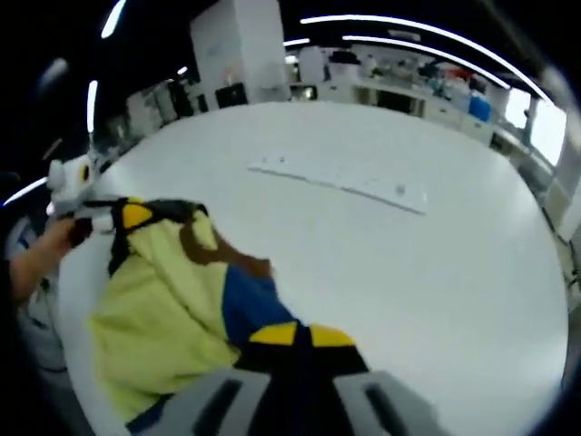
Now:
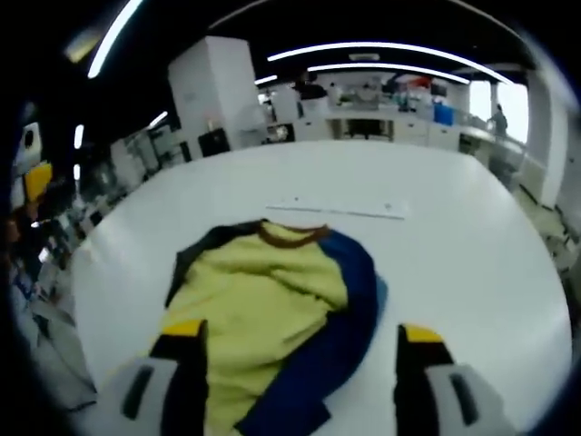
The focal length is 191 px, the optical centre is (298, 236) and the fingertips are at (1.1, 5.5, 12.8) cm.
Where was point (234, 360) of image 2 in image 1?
[126, 374]
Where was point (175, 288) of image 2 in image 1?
[119, 261]
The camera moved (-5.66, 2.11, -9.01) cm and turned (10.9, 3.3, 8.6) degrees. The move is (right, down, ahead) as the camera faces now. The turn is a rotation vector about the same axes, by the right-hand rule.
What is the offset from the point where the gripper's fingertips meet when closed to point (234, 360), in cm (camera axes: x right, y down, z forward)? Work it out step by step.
Match in image 1: (126, 374)
Lens distortion: too large to triangulate
Depth by eye ≈ 14.2 cm
Right of the camera ≈ -5.9 cm
Down from the camera ≈ 11.3 cm
Offset = (right, down, depth) - fingertips = (-5.9, 11.3, 14.2) - (1.1, 5.5, 12.8) = (-7.0, 5.8, 1.4) cm
Between the fingers? no
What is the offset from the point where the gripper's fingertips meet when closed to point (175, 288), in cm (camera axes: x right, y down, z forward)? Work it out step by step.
Match in image 1: (119, 261)
Lens distortion: too large to triangulate
Depth by eye ≈ 26.2 cm
Right of the camera ≈ -20.5 cm
Down from the camera ≈ 8.6 cm
Offset = (right, down, depth) - fingertips = (-20.5, 8.6, 26.2) - (1.1, 5.5, 12.8) = (-21.6, 3.1, 13.4) cm
Between the fingers? no
